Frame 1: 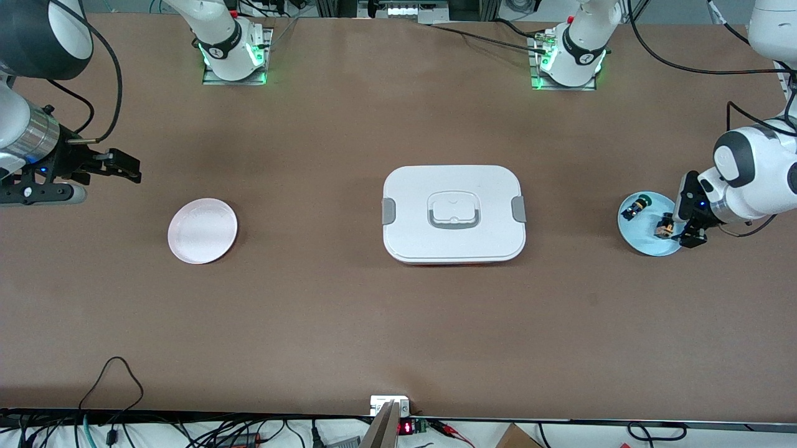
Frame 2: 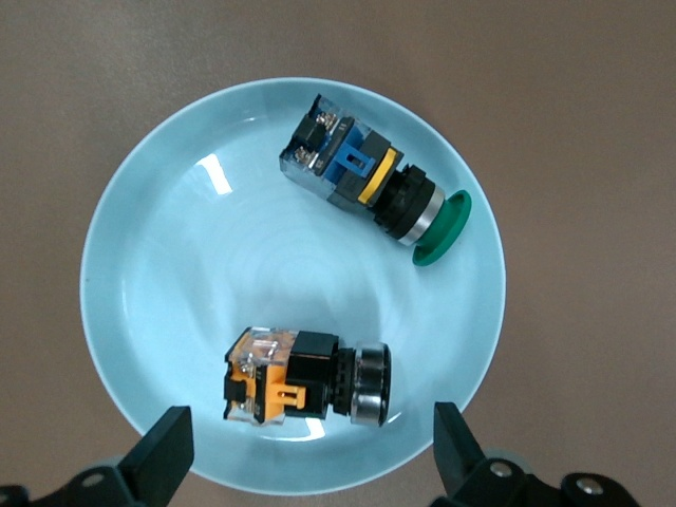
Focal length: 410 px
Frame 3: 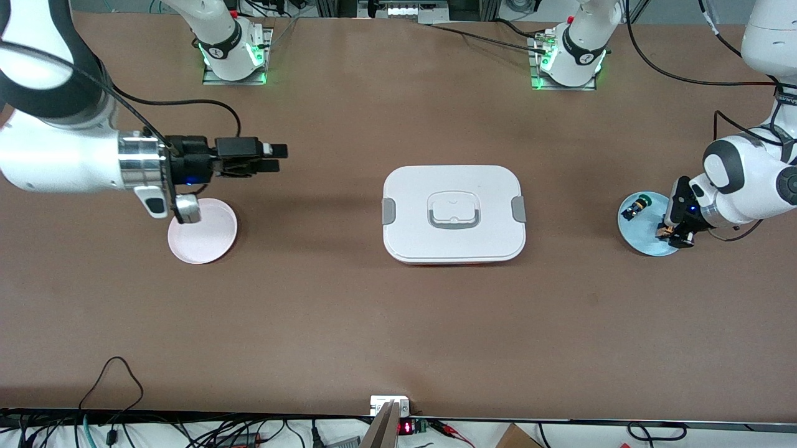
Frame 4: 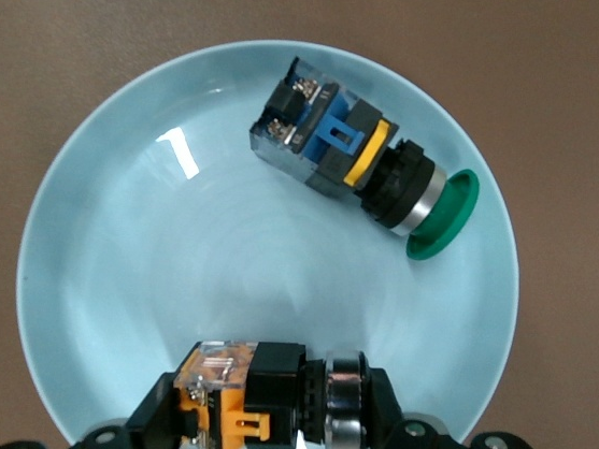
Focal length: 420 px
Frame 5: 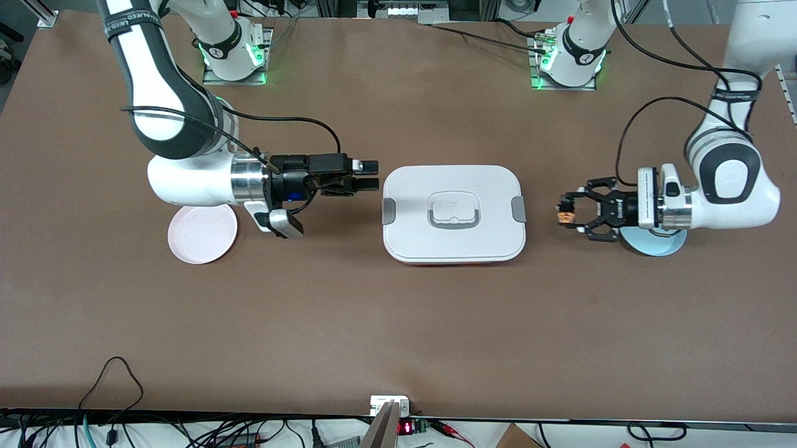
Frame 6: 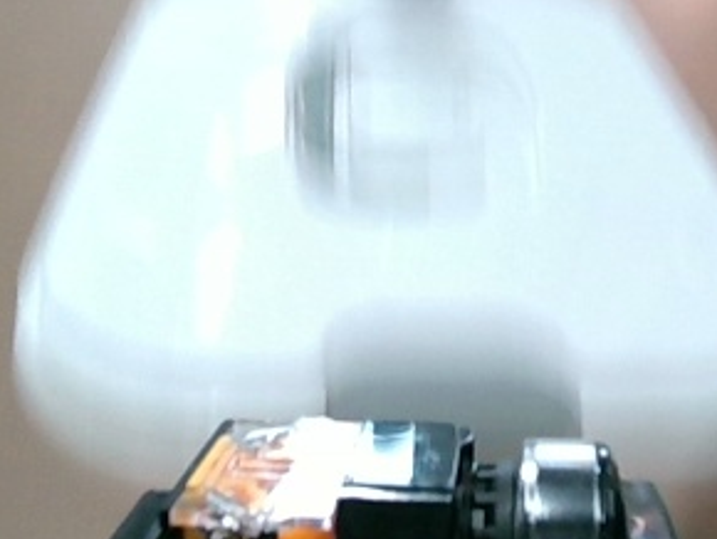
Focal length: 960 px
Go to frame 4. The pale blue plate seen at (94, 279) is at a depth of 166 mm.
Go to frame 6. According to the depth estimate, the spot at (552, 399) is 250 mm from the camera.
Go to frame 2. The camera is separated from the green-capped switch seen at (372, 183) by 161 mm.
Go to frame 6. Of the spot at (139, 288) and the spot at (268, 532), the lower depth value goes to the spot at (268, 532).
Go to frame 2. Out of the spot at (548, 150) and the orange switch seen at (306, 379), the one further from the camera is the spot at (548, 150).
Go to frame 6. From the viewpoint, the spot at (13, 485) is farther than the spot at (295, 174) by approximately 101 mm.
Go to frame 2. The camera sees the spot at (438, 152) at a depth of 180 mm.
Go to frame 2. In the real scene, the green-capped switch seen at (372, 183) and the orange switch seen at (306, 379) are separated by 82 mm, point to point.
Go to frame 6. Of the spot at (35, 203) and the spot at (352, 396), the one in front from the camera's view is the spot at (352, 396).
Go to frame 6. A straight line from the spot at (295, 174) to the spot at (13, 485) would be 201 mm long.
